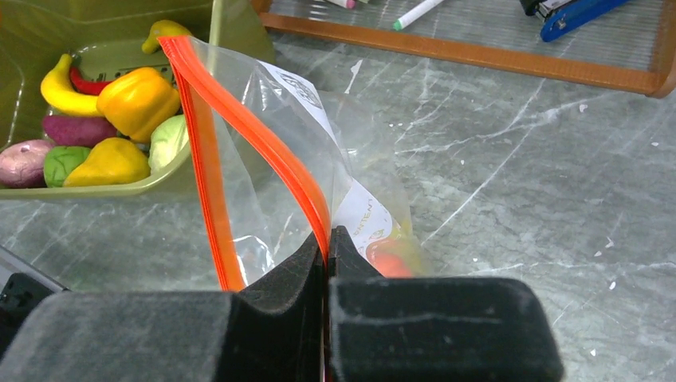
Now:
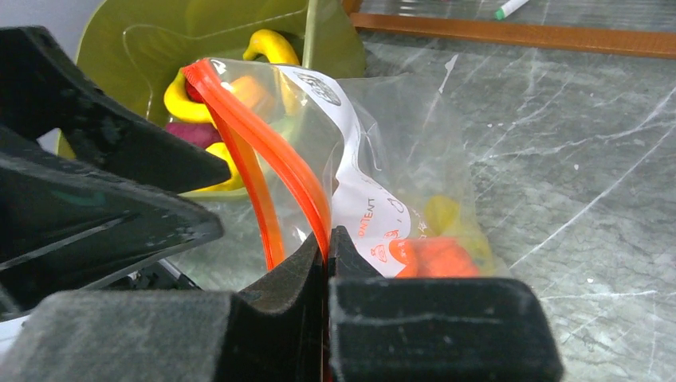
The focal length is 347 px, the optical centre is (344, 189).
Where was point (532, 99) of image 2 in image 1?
[426, 102]
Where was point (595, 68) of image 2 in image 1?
[474, 78]
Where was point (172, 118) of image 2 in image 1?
[52, 111]
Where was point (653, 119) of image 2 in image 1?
[516, 122]
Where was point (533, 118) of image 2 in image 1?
[427, 120]
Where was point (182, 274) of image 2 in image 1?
[65, 289]
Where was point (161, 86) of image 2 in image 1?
[36, 73]
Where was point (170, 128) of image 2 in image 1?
[50, 121]
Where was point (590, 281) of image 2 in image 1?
[475, 260]
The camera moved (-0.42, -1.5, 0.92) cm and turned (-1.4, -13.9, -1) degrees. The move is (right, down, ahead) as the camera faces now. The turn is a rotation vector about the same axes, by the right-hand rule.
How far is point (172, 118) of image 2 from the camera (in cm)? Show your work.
Match in image 1: (52, 111)
Lens distortion: small
Without the rotation = (52, 111) rotated by (1.4, 13.9, 1) degrees = (174, 111)
Disparity in y = 111 - 118 = -7 px, too small to triangulate
Depth by eye ≈ 57.5 cm
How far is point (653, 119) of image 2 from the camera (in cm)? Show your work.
Match in image 1: (516, 122)
Lens distortion: small
Without the rotation = (516, 122) rotated by (1.4, 13.9, 1) degrees = (641, 105)
Disparity in y = 105 - 119 = -14 px
Pixels from centre = 105 - 189 = -84 px
Depth = (focal length × move down - pixels from centre × move ahead) / disparity = (347 × (-1.5) - (-84) × 0.92) / (-14) = (-520.5 - (-77.28)) / (-14) = -443.22 / (-14) = 31.7 cm
